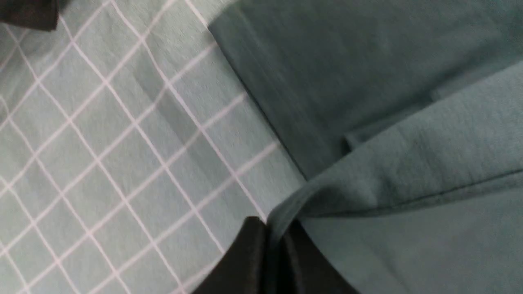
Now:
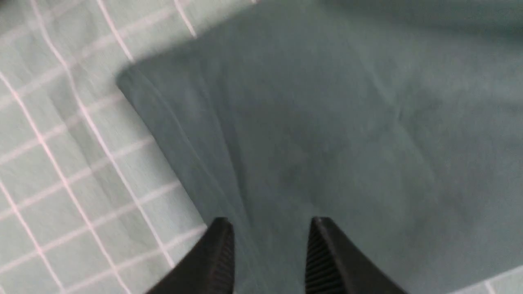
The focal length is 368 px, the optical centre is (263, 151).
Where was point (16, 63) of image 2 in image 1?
[101, 50]
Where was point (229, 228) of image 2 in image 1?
on the gripper
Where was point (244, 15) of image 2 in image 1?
out of view
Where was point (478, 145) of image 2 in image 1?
out of view
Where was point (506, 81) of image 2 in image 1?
out of view
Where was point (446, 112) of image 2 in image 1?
out of view
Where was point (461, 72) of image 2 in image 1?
out of view
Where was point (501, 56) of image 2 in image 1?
out of view
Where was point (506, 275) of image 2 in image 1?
out of view
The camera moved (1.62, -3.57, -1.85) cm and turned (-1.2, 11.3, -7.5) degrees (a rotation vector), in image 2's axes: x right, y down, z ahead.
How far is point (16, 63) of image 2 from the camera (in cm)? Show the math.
In image 1: (101, 50)
Lens distortion: small
With the camera's turn undone = (101, 50) rotated by (1.2, -11.3, 7.5) degrees = (21, 2)
Disparity in y = 2 - 63 = -61 px
Pixels from centre = 2 - 151 = -149 px
Depth = (focal length * move down - pixels from centre * move ahead) / disparity = (368 * (-3.57) - (-149) * (-1.85)) / (-61) = (-1313.76 - 275.65) / (-61) = -1589.41 / (-61) = 26.1 cm
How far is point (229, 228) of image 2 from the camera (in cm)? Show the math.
In image 1: it moves with the camera, so can't triangulate
Depth ≈ 10.6 cm
